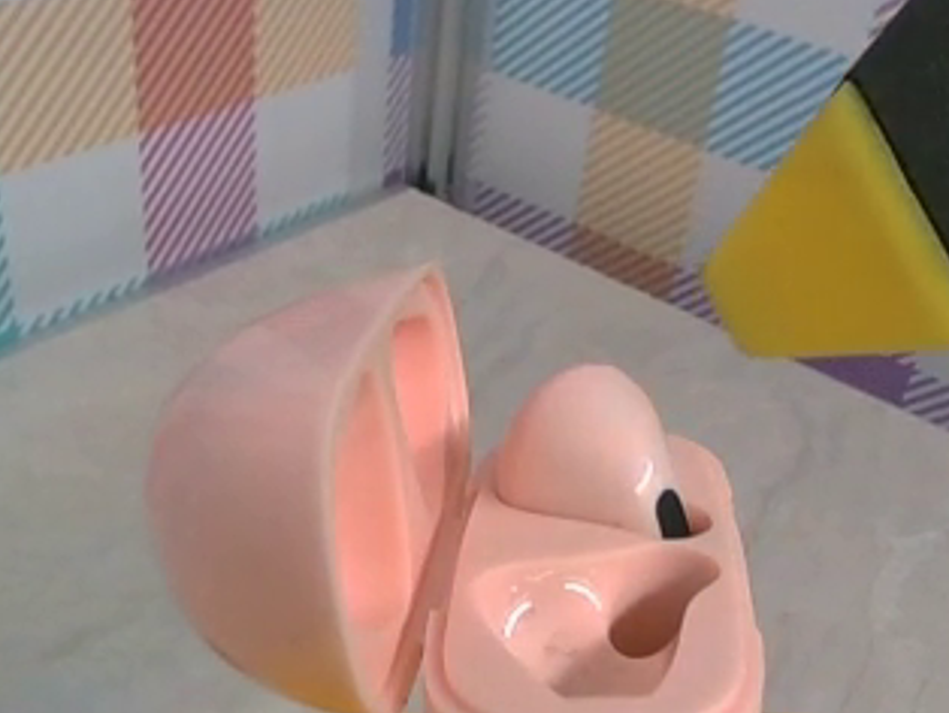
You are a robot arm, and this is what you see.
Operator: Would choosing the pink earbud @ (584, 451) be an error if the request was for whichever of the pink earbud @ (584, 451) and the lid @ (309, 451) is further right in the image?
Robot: no
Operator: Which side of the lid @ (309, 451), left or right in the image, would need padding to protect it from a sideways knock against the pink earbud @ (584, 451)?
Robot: right
